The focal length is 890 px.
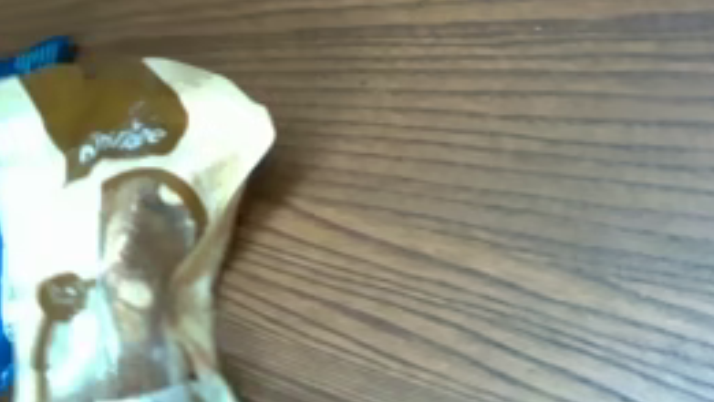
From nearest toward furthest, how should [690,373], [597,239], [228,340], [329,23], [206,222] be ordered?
1. [690,373]
2. [597,239]
3. [206,222]
4. [228,340]
5. [329,23]

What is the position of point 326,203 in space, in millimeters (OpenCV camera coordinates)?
(-14, 1, 387)

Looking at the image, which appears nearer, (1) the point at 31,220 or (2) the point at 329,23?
(1) the point at 31,220

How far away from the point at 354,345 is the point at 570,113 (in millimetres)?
124

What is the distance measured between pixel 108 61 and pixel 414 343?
0.761 feet

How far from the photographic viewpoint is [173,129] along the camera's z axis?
1.158 feet

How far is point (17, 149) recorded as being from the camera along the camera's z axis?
13.84 inches

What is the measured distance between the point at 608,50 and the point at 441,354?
13.3 centimetres

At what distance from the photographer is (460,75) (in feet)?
1.242

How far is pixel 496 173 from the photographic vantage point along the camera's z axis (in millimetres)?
360

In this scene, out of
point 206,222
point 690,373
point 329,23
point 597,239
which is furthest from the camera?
point 329,23

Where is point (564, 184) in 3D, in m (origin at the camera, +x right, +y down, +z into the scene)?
(0.076, -0.006, 0.349)

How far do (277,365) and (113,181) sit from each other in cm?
10.3

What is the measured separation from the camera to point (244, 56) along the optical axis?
42.8 centimetres

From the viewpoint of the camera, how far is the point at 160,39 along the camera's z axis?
0.454m

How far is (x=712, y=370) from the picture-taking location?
0.312 metres

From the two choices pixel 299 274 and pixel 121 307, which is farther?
pixel 299 274

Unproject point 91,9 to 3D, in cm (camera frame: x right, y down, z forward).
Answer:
(-15.0, -10.8, 48.4)

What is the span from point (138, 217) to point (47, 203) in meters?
0.040

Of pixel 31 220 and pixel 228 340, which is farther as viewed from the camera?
pixel 228 340

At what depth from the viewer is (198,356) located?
1.175 feet

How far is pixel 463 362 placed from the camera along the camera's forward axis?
1.129ft
